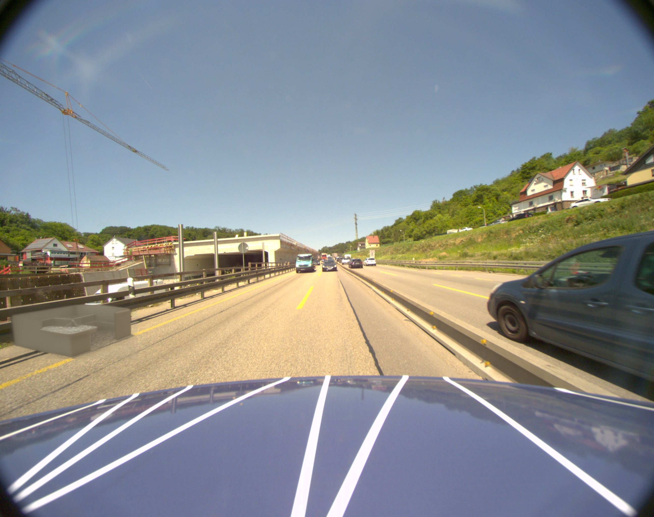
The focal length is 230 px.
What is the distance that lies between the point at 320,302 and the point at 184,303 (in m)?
5.98

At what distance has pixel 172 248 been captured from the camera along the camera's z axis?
41132 mm

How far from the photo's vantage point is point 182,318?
7.17m

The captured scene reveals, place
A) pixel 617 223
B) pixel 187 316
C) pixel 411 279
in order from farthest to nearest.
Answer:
pixel 617 223, pixel 411 279, pixel 187 316

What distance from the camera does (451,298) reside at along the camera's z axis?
8.51m

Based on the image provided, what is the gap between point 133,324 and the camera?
263 inches

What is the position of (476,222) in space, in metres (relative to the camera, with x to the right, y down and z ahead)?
(49.71, -12.85, 77.22)

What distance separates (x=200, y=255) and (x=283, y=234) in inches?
666

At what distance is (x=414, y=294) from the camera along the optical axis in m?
9.84

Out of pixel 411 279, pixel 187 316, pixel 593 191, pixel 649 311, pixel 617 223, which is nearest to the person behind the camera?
pixel 649 311

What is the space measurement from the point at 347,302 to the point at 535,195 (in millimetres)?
74127

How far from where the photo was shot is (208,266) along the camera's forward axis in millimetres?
50016

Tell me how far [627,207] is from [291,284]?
115 ft

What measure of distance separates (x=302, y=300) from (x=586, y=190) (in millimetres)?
77657

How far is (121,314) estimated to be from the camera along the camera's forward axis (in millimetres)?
5917

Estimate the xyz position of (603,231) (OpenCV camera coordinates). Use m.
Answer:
(27.37, -2.96, 22.86)

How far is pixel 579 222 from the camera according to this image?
2797 centimetres

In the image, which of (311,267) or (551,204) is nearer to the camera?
(311,267)

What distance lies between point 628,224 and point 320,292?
30496mm

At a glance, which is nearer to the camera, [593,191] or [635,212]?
[635,212]

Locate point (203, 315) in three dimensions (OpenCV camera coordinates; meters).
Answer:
(-4.12, 1.78, 7.56)

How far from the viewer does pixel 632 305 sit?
257cm

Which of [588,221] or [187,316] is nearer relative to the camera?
[187,316]
